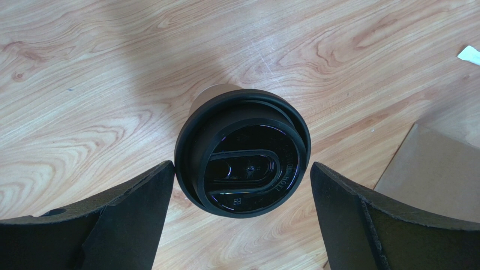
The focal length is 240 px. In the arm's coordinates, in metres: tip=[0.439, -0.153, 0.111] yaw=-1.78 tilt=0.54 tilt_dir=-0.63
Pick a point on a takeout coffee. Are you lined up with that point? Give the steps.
Takeout coffee: at (242, 152)
Spot straight below the gripper: (242, 168)
Offset right in the picture ~ -0.004 m
Offset up in the picture ~ 0.020 m
Picture right, in the arm's axes = (cos(yaw), sin(yaw)) = (cos(-1.78), sin(-1.78)) = (-0.208, -0.978)
Picture up, in the arm's axes = (-sin(yaw), cos(yaw)) = (0.978, -0.208)
Move = offset right * picture right + offset up * picture up = -0.004 * (-0.208, -0.978) + 0.020 * (0.978, -0.208) = (0.020, 0.000) m
Target = tip + move = (0.439, -0.153) + (0.020, 0.000) = (0.459, -0.153) m
Distance to move = sqrt(0.020**2 + 0.000**2) = 0.02000 m
Lined up (within 0.02 m)? 0.02000 >= 0.02, so no
